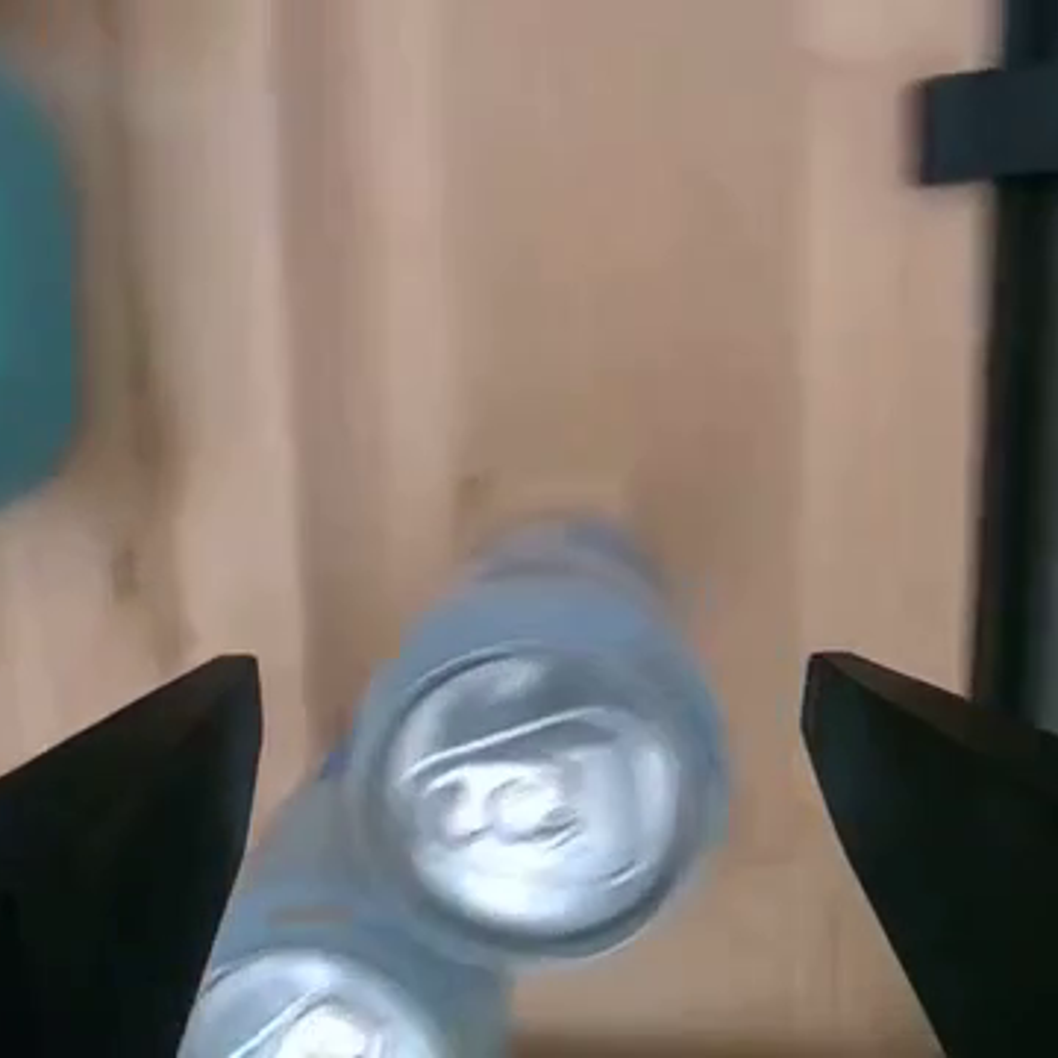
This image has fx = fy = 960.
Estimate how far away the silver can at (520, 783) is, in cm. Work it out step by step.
Physical size ≈ 6.6 cm
Opposite edges: (398, 906), (675, 629)
Size in the image = √((675 - 398)² + (906 - 629)²) = 392 px
Depth = focal length × physical size / size in the image = 960 × 6.6 / 392 = 16.2 cm
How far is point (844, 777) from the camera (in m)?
0.102
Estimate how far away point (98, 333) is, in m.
0.273
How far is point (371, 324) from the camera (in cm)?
26.3
